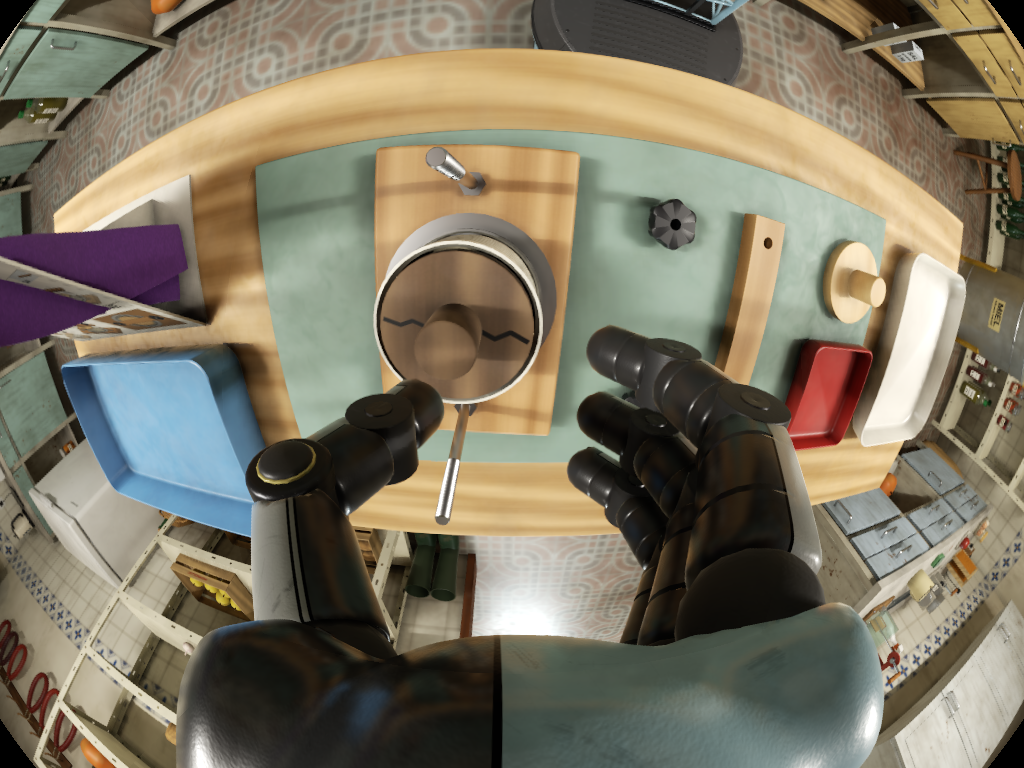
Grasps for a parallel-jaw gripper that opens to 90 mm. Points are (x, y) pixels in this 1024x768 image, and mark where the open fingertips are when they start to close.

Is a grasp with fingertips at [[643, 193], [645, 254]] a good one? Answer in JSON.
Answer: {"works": false, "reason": "slips"}

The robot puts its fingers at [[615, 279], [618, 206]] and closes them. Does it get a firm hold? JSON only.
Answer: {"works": false, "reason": "misses"}

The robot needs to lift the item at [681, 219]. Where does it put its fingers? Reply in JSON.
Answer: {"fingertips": [[663, 259], [668, 188]]}

